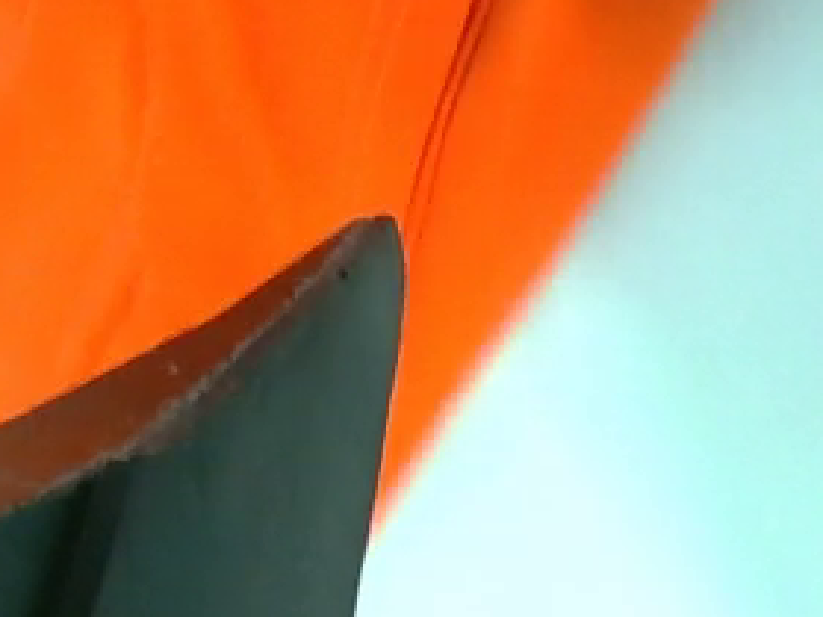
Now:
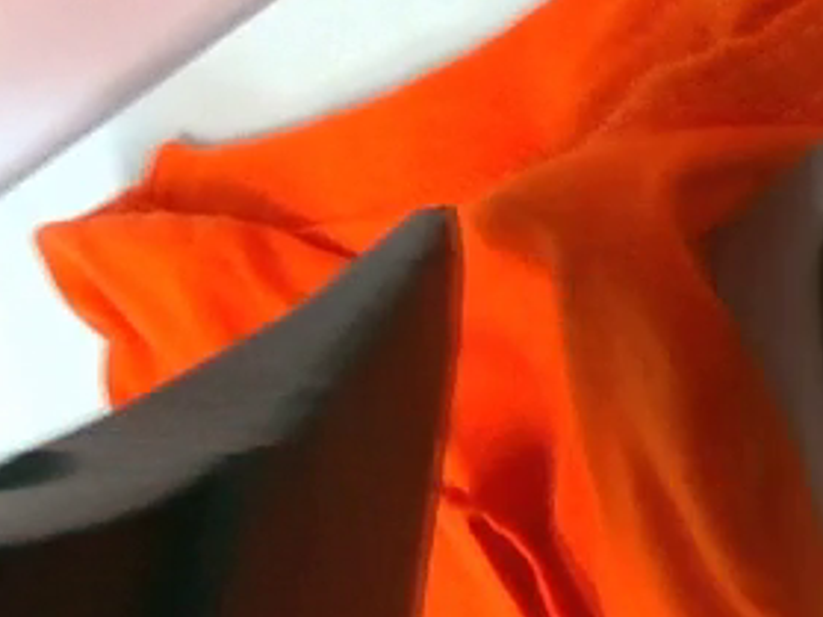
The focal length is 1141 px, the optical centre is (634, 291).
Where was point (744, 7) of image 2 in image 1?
out of view
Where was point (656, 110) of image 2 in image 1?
out of view
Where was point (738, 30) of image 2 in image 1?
out of view
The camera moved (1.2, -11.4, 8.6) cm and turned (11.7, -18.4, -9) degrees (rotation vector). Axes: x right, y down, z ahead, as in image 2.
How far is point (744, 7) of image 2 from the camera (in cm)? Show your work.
Same point in image 1: out of view, so can't triangulate
Depth by eye ≈ 17.9 cm
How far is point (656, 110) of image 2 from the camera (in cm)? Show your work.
Same point in image 1: out of view, so can't triangulate
Depth by eye ≈ 18.1 cm
